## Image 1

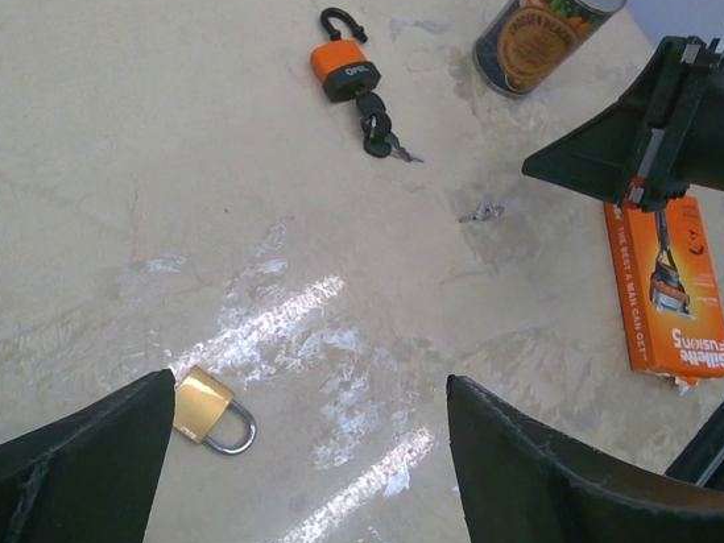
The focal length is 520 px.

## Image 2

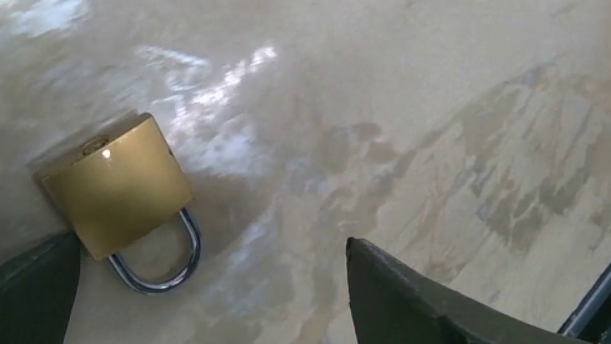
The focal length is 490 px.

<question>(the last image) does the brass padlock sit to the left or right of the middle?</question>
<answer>left</answer>
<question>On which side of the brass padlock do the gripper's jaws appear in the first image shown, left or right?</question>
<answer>right</answer>
